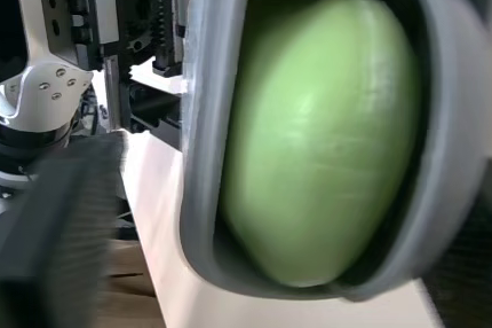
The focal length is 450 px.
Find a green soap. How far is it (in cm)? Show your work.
Location: (325, 114)
Edge pixels: (230, 126), (411, 152)
Size in the image = √((411 - 230)² + (152 - 126)²) = 183 px
True size ≈ 2.4 cm
Depth = focal length · true size / size in the image = 450 · 2.4 / 183 = 5.9 cm
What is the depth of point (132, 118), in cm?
17.3
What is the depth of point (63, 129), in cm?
28.2
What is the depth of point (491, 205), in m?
0.065
